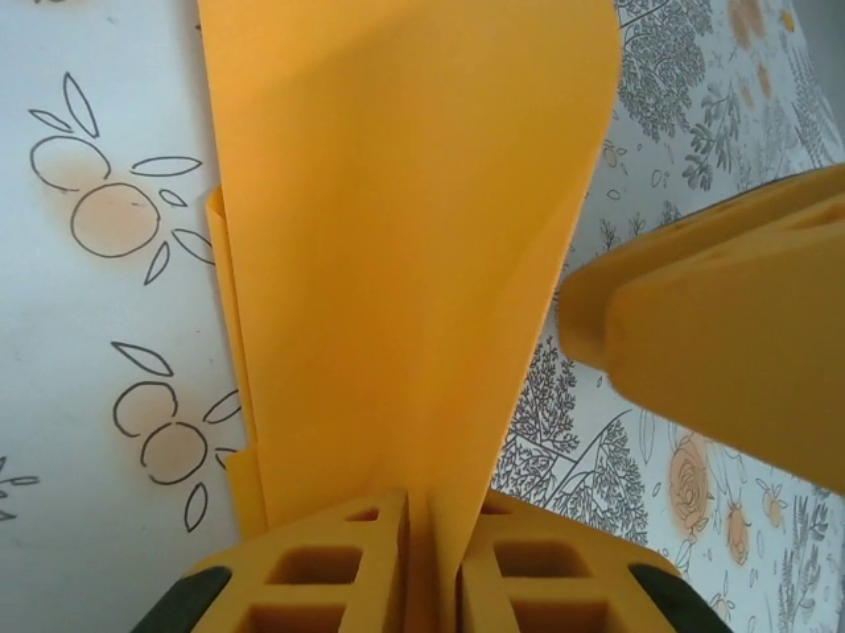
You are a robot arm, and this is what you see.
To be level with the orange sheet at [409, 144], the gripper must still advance 4.3 cm.
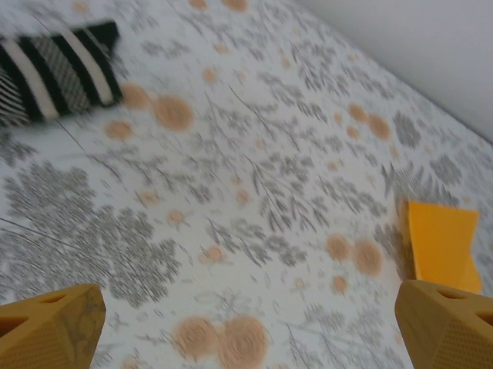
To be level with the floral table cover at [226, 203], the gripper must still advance 18.5 cm.
